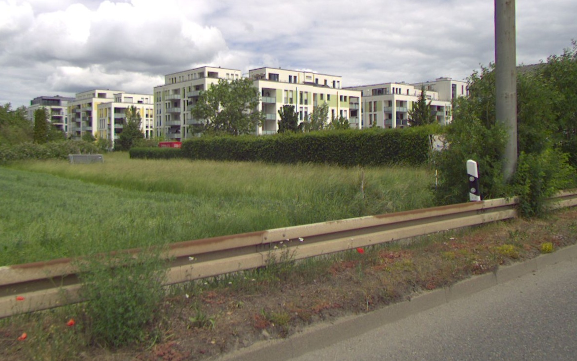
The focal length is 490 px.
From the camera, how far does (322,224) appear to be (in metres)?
14.4

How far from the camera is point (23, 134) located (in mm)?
75689

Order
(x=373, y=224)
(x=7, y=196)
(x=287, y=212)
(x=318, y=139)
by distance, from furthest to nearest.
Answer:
1. (x=318, y=139)
2. (x=7, y=196)
3. (x=373, y=224)
4. (x=287, y=212)

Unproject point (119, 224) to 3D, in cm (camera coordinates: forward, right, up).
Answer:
(1231, -434, -108)

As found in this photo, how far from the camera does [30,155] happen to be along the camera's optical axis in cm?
5422

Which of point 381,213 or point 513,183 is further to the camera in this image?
point 381,213

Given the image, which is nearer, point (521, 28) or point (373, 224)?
point (521, 28)

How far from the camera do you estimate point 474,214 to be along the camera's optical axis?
22.4ft

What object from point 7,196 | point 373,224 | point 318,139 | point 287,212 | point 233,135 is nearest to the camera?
point 287,212

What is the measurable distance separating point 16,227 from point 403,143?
106 feet

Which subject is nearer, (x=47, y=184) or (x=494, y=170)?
(x=494, y=170)

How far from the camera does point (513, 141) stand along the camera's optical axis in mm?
7937

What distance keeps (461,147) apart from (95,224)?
9.25 metres

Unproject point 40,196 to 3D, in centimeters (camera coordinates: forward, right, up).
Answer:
(2051, -1082, -69)

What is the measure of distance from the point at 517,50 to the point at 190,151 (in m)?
55.5

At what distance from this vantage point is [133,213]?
15.1m

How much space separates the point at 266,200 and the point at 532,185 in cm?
1016

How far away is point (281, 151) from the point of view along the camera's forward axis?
49558 mm

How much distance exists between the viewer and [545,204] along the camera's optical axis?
7.94m

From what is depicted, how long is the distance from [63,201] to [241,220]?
25.6 feet

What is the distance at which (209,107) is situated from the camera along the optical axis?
2478 inches

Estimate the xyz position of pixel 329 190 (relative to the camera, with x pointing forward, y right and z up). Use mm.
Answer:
(17464, 1396, -325)

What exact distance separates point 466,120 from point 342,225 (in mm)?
7046
